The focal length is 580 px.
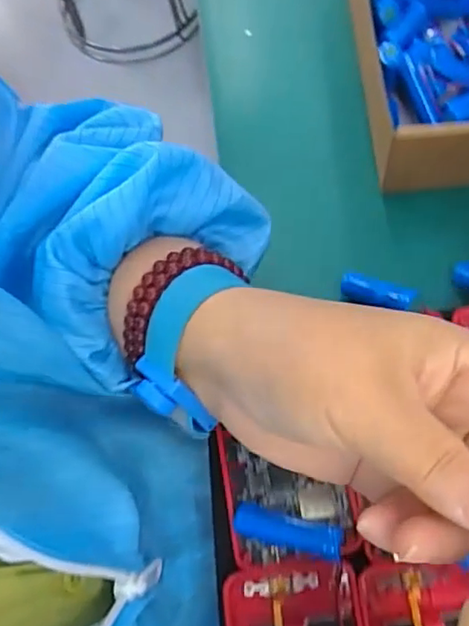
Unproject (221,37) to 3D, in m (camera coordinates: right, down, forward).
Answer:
(-0.030, -0.781, 1.738)

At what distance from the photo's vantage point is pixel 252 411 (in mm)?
193

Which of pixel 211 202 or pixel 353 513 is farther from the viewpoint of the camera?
pixel 353 513

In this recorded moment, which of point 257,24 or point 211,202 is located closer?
point 211,202

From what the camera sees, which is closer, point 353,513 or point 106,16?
point 353,513

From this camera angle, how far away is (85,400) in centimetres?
26.3

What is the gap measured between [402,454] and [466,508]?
0.078 ft

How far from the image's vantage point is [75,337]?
0.229 metres

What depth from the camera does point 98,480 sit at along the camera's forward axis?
22.8 centimetres

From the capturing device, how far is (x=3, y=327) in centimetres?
20.6

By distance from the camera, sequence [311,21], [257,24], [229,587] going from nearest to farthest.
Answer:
1. [229,587]
2. [311,21]
3. [257,24]

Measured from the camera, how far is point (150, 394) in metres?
0.219

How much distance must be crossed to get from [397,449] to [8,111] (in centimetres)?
23.8

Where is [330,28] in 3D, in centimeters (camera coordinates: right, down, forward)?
(24.3, -69.2, 146.7)

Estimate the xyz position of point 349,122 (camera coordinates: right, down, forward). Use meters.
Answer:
(0.331, -0.532, 1.664)

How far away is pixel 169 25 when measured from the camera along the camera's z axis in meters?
1.518

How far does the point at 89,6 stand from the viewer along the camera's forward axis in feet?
5.153

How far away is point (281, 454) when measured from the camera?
0.677 feet

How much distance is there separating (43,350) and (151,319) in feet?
0.131

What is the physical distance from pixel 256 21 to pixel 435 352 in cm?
166.9

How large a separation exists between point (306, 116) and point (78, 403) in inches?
63.56

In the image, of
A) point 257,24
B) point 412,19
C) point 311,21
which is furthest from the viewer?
point 257,24

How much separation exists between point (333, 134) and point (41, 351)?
65.53 inches
